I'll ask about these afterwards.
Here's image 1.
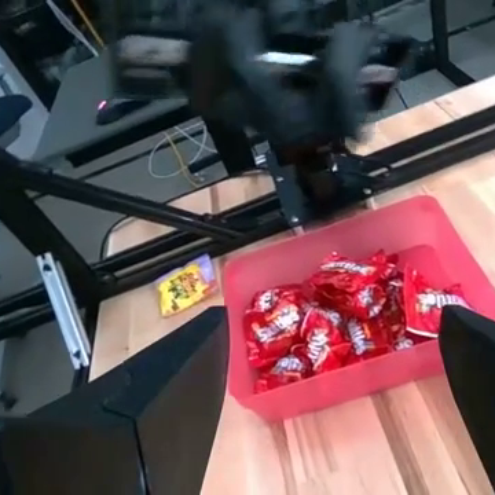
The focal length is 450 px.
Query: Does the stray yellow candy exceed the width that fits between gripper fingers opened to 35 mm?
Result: Yes.
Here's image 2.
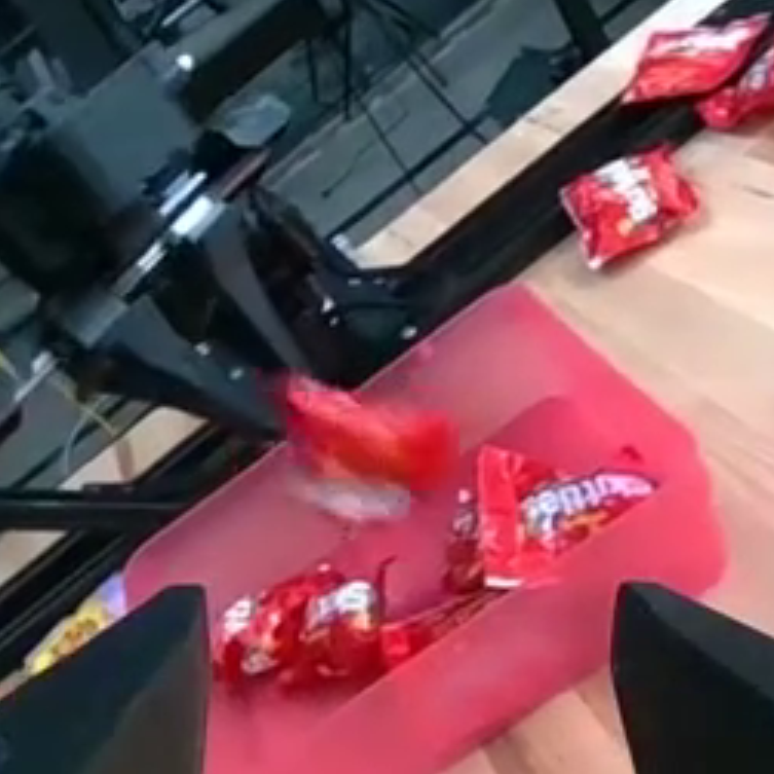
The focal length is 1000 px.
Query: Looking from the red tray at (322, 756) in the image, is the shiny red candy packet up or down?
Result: Up.
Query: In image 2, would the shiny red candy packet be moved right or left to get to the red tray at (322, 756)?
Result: Left.
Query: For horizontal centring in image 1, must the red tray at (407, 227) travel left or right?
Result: Left.
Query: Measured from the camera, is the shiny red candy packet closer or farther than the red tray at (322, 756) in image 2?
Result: Farther.
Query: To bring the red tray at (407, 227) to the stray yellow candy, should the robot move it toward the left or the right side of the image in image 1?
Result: Left.
